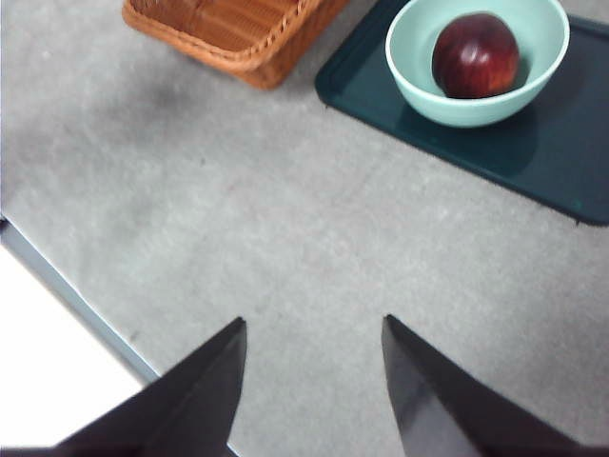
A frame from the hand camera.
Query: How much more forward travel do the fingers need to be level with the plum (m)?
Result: The plum: 0.217 m.
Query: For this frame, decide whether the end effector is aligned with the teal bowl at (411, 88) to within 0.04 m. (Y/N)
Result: N.
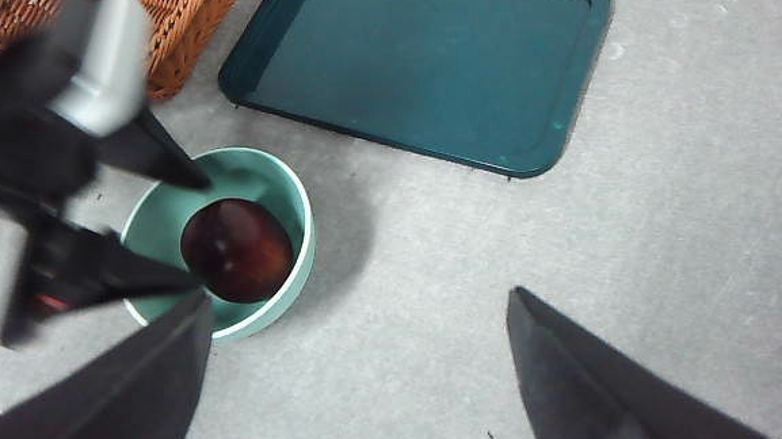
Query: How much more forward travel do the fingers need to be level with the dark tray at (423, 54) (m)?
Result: The dark tray: 0.343 m.
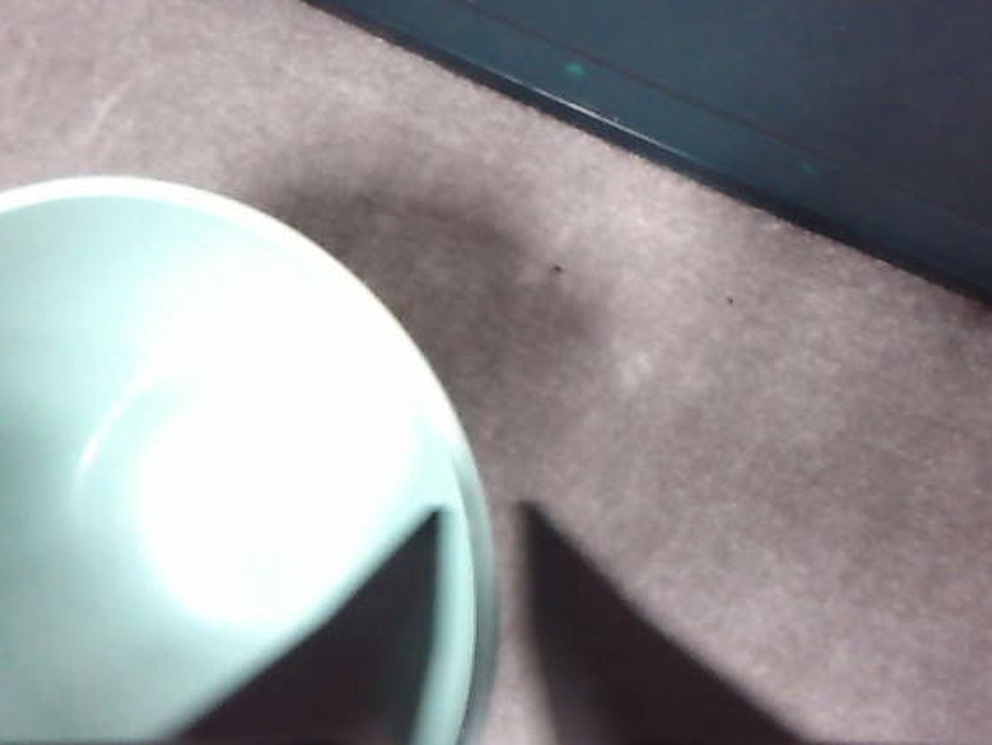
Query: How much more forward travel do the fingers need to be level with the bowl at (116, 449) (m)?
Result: The bowl at (116, 449): 0.041 m.
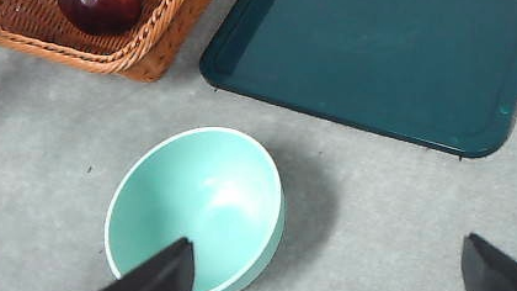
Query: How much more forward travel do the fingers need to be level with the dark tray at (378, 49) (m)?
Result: The dark tray: 0.340 m.
